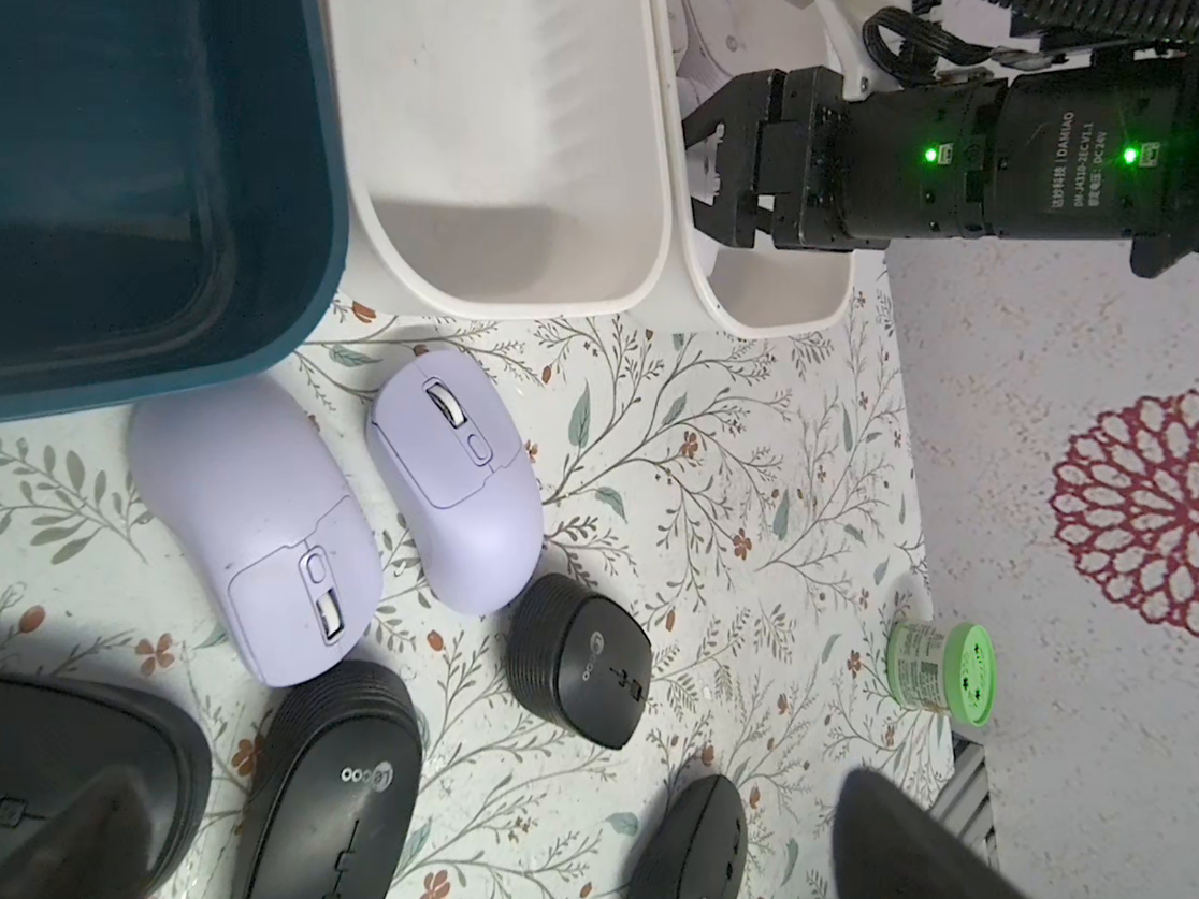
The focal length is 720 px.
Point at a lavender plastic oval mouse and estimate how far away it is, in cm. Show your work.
Location: (447, 443)
Endpoints: (410, 365), (514, 598)
Apparent size = √((514 - 410)² + (598 - 365)²) = 255 px
True size ≈ 10.5 cm
Distance from the camera = focal length · true size / apparent size = 720 · 10.5 / 255 = 29.6 cm
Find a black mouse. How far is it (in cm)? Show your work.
Location: (340, 769)
Endpoints: (248, 803), (405, 839)
Apparent size = √((405 - 248)² + (839 - 803)²) = 161 px
True size ≈ 5.9 cm
Distance from the camera = focal length · true size / apparent size = 720 · 5.9 / 161 = 26.4 cm
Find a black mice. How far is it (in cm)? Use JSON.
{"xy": [576, 639], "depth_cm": 32.1}
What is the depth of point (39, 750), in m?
0.197
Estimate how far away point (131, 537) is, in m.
0.241
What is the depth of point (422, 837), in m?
0.300
